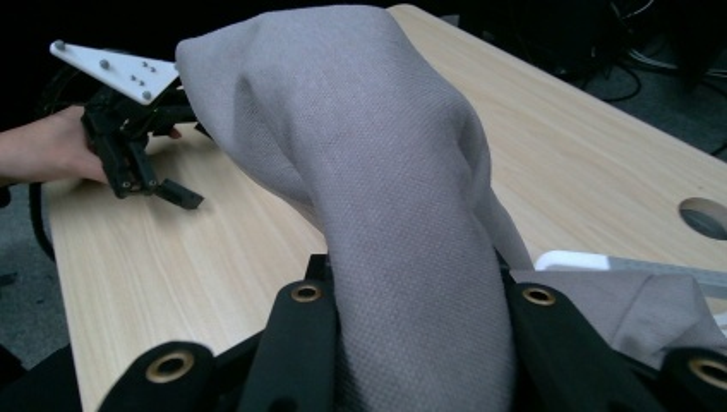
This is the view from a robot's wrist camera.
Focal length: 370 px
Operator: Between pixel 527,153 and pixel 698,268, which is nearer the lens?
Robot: Pixel 698,268 is nearer the lens.
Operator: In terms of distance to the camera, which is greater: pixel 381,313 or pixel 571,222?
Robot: Pixel 571,222 lies farther out.
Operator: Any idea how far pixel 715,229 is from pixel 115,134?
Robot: About 22.1 inches apart.
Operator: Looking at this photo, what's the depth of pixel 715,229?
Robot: Somewhere near 13.4 inches.
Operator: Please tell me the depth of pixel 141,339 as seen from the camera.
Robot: Roughly 11.8 inches from the viewpoint.
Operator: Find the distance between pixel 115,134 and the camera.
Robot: 13.6 inches or so.
